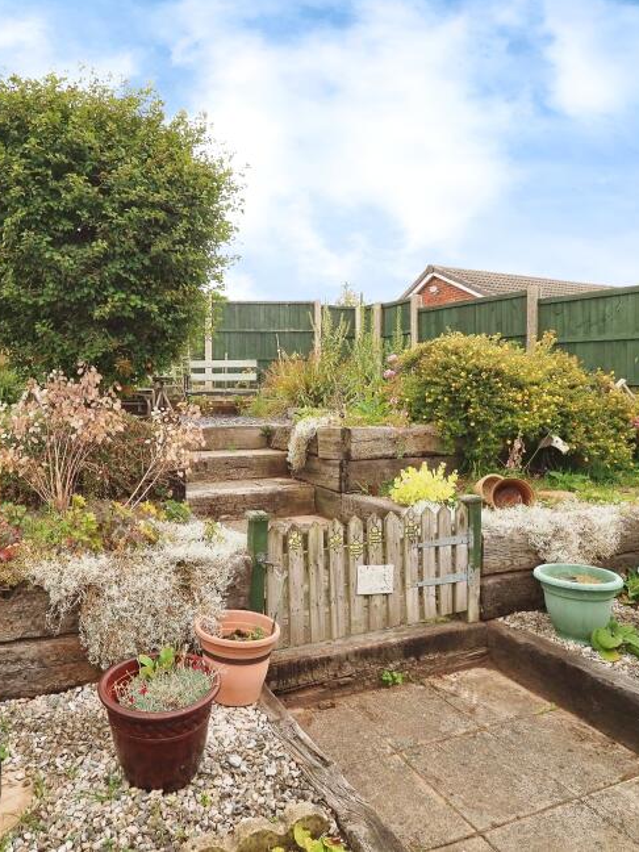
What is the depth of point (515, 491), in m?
4.137
